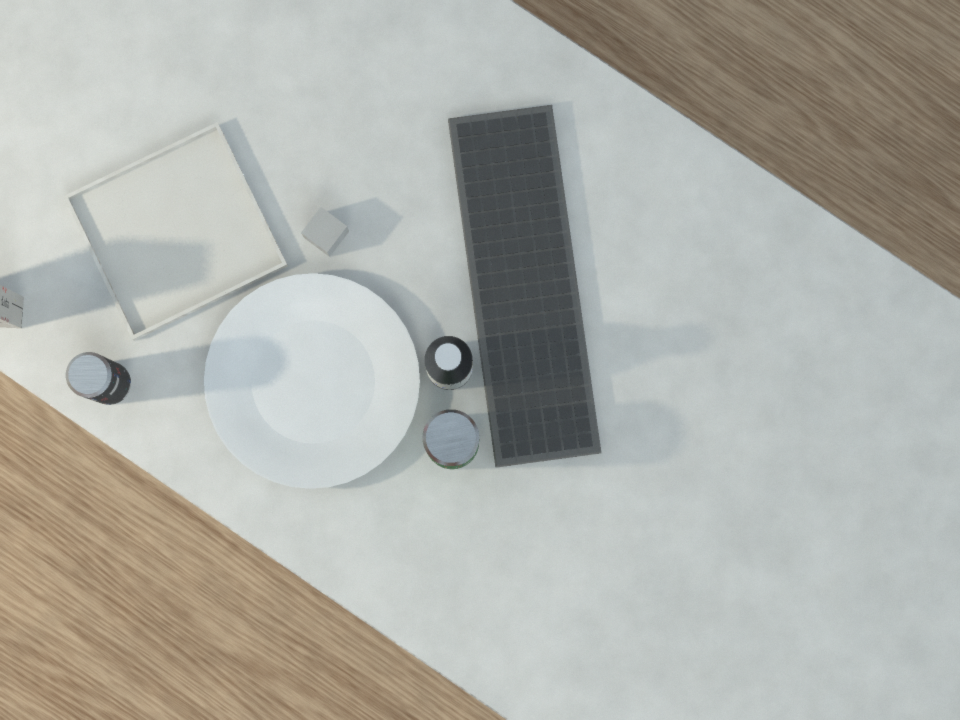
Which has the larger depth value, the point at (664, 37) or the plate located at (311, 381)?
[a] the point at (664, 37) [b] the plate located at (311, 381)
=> a
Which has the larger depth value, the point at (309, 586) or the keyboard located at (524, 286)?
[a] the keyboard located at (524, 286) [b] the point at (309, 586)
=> b
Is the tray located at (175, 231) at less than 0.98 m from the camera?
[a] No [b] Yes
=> a
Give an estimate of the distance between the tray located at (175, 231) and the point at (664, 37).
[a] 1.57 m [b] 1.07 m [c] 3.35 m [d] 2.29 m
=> b
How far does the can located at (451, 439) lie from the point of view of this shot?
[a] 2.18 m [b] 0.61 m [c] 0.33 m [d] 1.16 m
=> a
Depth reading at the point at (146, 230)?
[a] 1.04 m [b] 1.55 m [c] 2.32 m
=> c
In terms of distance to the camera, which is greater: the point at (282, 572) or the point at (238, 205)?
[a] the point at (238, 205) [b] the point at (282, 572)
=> b
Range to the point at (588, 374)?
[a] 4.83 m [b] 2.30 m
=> b
